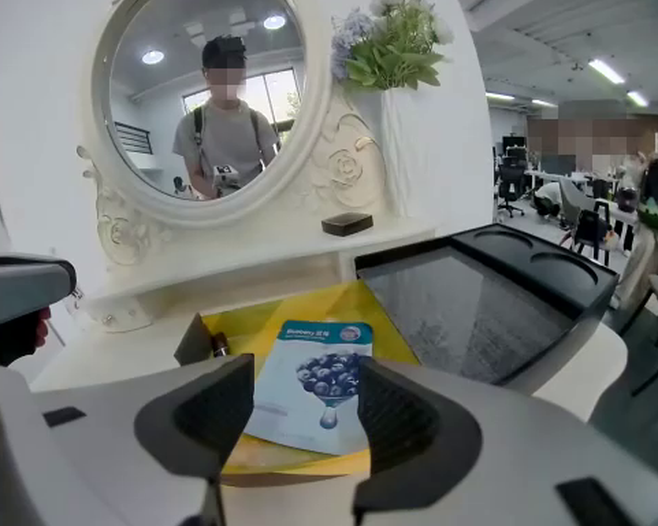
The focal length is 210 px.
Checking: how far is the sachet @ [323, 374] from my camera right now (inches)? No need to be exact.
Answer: I'd estimate 8 in.
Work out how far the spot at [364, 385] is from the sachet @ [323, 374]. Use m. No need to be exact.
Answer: Approximately 0.11 m.
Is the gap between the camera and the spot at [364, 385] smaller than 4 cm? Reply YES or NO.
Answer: NO
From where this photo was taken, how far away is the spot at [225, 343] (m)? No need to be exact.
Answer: Approximately 0.23 m.
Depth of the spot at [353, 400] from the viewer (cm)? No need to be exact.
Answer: 16 cm from the camera.
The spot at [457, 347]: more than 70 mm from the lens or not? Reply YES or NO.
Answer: YES
